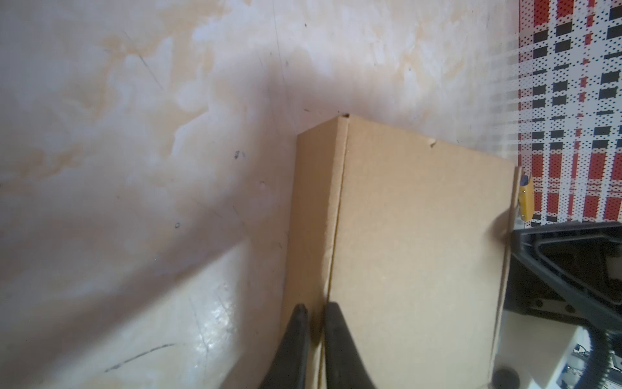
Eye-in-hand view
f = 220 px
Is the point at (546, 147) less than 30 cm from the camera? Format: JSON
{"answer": false}

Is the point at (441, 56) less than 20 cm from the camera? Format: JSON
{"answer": false}

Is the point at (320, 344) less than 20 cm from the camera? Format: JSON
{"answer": true}

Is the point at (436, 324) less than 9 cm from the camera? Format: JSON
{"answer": false}

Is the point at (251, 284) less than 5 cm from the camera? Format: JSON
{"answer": false}

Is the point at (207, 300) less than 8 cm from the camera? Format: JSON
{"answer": false}

